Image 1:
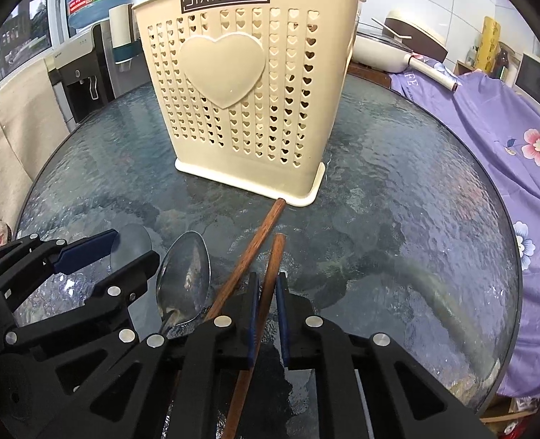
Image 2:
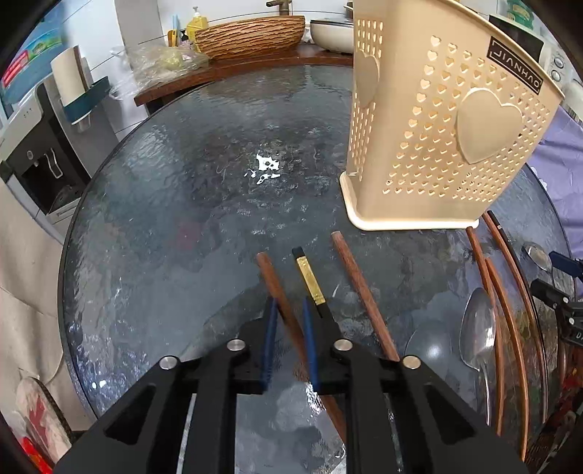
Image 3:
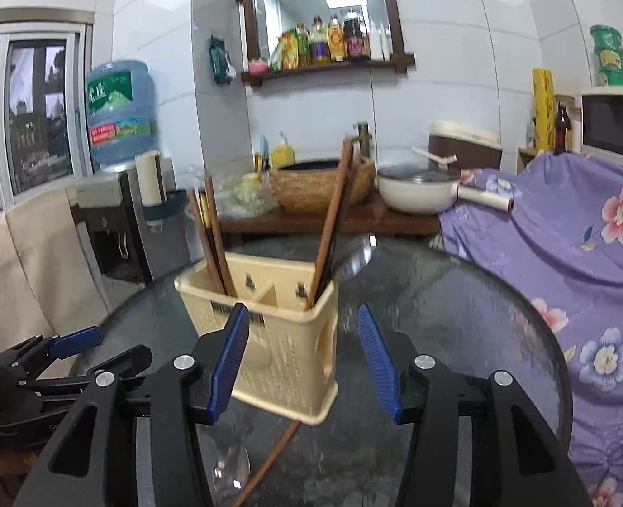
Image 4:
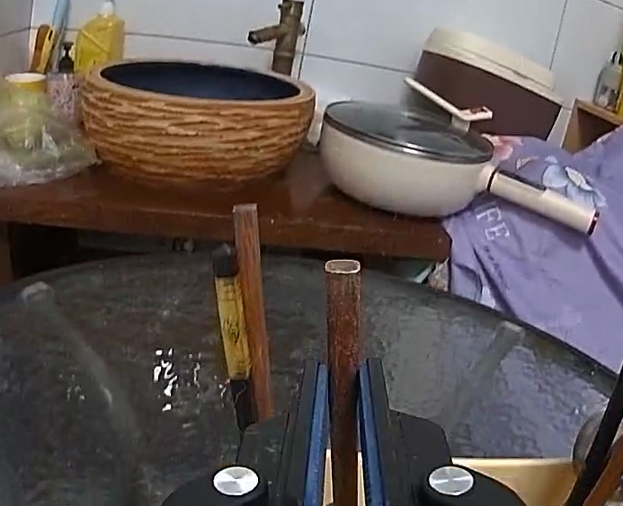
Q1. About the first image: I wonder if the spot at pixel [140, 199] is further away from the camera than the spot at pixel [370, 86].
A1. no

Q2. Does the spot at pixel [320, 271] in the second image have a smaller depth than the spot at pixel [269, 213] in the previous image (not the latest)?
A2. yes

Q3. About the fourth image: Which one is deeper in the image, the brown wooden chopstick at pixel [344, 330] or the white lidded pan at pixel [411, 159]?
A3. the white lidded pan

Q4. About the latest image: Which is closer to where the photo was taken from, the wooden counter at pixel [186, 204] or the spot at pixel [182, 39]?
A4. the wooden counter at pixel [186, 204]

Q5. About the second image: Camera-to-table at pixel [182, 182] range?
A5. 7.8 in

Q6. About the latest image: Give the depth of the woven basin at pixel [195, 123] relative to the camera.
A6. 28.1 in

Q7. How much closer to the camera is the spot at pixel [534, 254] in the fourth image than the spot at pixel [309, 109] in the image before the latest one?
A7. 12.9 in

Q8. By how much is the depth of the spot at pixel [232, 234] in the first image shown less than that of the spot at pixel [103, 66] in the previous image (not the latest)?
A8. 17.5 in

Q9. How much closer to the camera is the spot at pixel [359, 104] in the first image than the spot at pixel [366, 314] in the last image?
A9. 10.5 in

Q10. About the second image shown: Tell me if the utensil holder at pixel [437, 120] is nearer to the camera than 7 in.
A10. yes

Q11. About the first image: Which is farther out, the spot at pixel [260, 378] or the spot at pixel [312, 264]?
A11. the spot at pixel [312, 264]

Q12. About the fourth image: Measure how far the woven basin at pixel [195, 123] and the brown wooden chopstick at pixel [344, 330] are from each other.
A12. 25.4 in

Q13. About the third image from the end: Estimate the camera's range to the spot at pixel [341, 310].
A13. 5.1 in

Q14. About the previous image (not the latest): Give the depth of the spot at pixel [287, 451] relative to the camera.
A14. 9.0 in

